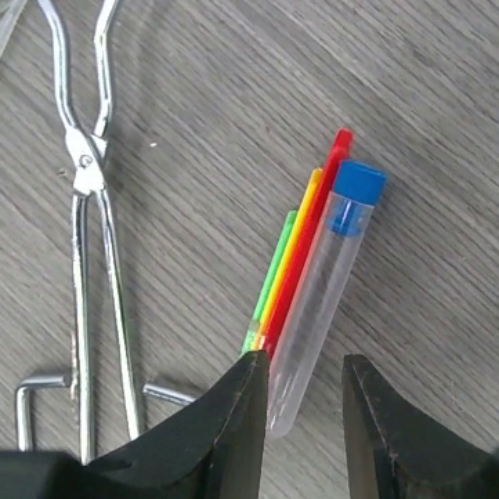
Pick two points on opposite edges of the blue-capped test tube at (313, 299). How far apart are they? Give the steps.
True size ≈ 1.3 cm
Opposite edges: (295, 293), (336, 308)
Size in pixels = √((336 - 295)² + (308 - 293)²) = 44 px
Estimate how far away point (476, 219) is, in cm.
14.7
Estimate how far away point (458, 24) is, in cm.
14.0
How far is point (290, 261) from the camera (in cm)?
15.6
